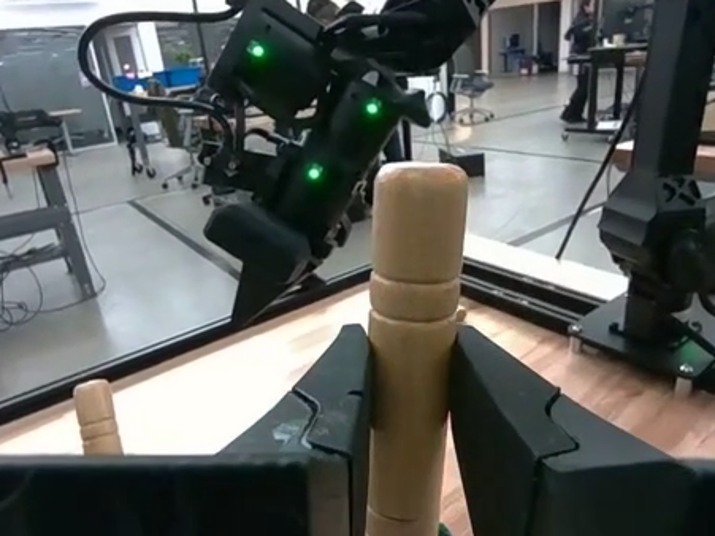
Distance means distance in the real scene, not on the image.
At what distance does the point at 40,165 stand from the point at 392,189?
119.12 inches

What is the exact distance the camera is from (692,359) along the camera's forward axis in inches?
18.47

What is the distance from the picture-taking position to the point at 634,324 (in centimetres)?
50.4

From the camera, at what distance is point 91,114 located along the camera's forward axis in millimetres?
4913

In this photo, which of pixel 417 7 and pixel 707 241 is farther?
pixel 707 241

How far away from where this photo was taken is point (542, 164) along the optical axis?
4789mm

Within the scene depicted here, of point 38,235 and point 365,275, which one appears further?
point 38,235

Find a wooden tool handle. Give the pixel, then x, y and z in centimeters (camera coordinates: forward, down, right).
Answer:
(414,344), at (9.2, 1.4, 1.0)

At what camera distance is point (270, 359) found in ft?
1.94

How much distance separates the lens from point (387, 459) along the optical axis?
0.10m

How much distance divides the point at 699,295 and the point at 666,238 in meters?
0.08

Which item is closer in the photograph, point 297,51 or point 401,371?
point 401,371

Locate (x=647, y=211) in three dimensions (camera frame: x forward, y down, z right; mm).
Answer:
(449, -50, 256)

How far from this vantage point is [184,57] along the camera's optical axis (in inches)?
193.79

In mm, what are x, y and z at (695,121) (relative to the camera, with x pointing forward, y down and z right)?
(435, -126, 289)

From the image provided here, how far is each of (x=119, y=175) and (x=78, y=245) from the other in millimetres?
2579

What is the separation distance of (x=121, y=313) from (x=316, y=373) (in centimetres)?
293.7

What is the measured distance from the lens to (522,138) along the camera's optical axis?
5.27m
